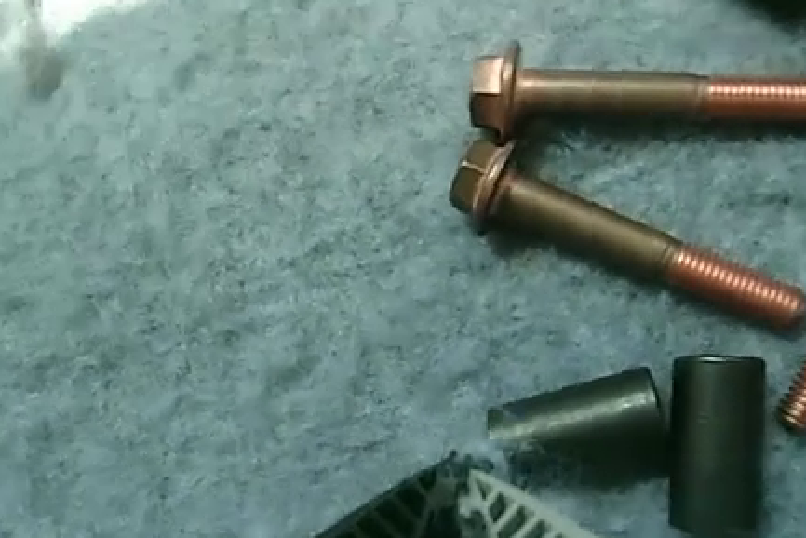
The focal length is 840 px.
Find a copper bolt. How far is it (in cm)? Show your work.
Location: (492, 192)
Endpoints: (460, 167), (779, 329)
Span in the image = √((779 - 460)² + (329 - 167)²) = 358 px
Actual span ≈ 7.2 cm
Distance = focal length · actual span / span in the image = 840 · 7.2 / 358 = 16.9 cm
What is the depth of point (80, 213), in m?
0.20
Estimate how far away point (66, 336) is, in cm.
20.0
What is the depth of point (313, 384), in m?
0.19
